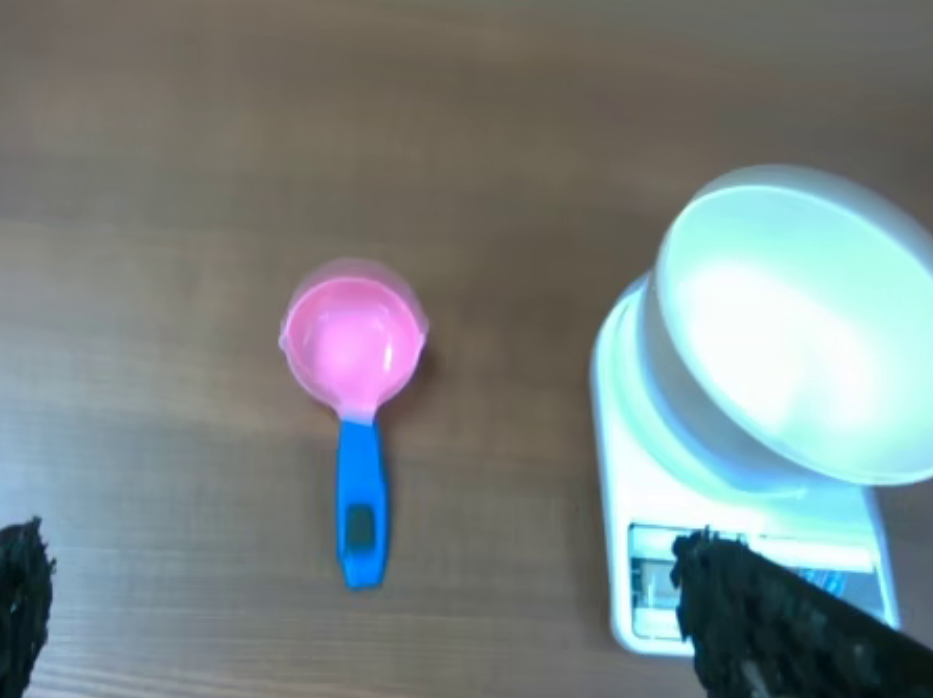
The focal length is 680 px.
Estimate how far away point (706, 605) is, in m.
0.094
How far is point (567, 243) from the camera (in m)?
0.456
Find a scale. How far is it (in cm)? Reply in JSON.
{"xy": [793, 366], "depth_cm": 38.4}
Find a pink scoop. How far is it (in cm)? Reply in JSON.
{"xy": [352, 327], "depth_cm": 39.8}
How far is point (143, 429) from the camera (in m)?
0.363
